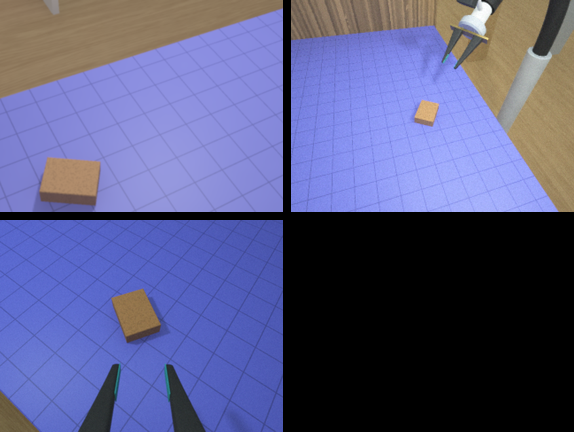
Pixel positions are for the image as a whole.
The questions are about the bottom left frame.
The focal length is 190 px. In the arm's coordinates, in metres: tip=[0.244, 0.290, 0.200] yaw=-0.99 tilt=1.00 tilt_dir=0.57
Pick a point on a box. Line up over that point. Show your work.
Box: pixel (135, 315)
Spot straight below the gripper: (140, 388)
Gap right in the picture ≈ -0.007 m
Gap up in the picture ≈ 0.095 m
Picture right, in the arm's axes = (cos(yaw), sin(yaw)) = (cos(-0.99), sin(-0.99)) = (0.549, -0.836)
Picture up, in the arm's axes = (-sin(yaw), cos(yaw)) = (0.836, 0.549)
Move = gap right × picture right + gap up × picture up = -0.007 × (0.549, -0.836) + 0.095 × (0.836, 0.549) = (0.076, 0.058) m
New position = tip + move = (0.244, 0.290) + (0.076, 0.058) = (0.320, 0.348) m
Length of the move = √(0.076² + 0.058²) = 0.096 m
Lined up to begin with (within 0.02 m)? 0.096 ≥ 0.02, so no
